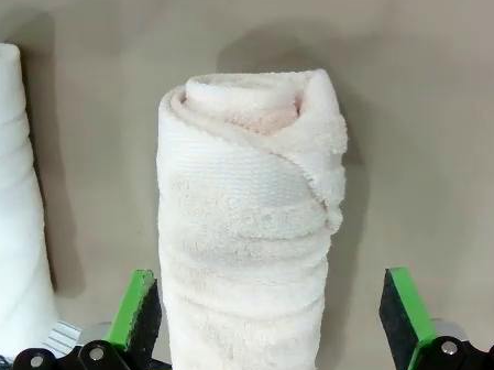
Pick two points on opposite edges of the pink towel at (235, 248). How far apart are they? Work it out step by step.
Physical size ~ 7.1 cm
Edge pixels: (158, 250), (330, 246)
Size in pixels = sqrt((330 - 158)**2 + (250 - 246)**2) = 172 px
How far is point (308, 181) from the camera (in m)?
0.136
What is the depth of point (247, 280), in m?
0.147
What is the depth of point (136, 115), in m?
0.212
